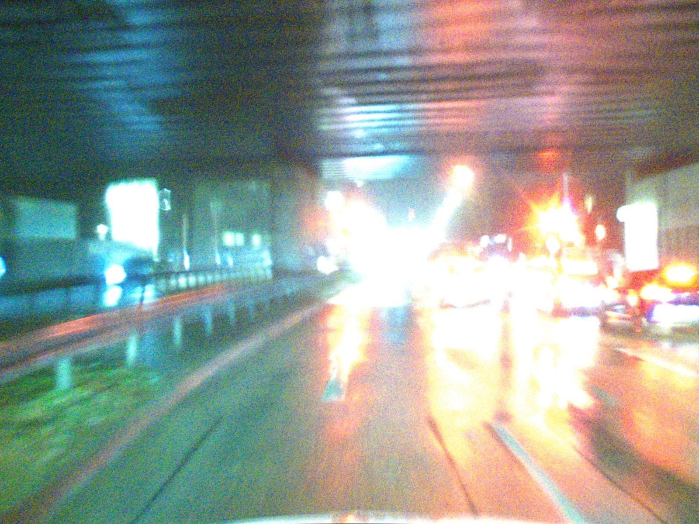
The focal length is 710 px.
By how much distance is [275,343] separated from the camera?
1304 centimetres

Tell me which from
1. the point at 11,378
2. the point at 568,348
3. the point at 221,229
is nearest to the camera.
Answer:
the point at 11,378

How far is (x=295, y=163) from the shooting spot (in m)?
28.5

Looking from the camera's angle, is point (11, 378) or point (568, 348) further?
point (568, 348)

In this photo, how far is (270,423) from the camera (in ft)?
22.5

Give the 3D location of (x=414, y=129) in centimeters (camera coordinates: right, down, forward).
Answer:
(189, -369, 2051)

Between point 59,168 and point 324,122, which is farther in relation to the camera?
point 59,168

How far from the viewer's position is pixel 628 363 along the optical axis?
35.6ft

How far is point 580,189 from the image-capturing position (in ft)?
185

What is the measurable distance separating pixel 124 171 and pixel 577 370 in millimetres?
24997

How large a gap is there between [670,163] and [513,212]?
28.7 meters

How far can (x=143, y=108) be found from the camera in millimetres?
17753

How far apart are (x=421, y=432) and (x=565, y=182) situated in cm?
5356

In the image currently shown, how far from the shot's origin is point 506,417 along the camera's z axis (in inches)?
280

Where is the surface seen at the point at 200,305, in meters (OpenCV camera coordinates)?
(-2.25, 0.63, 10.63)

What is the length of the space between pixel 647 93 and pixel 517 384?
974 centimetres

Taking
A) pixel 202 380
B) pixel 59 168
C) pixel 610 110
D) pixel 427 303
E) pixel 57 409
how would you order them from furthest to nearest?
pixel 59 168 > pixel 427 303 > pixel 610 110 > pixel 202 380 > pixel 57 409

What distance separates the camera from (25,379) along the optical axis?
5.15 meters

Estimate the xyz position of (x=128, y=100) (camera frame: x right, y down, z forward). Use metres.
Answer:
(-5.20, -3.62, 16.57)

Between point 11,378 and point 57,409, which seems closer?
point 11,378

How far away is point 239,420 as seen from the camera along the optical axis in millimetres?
6762

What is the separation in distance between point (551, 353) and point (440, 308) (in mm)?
10818

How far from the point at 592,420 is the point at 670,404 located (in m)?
1.40
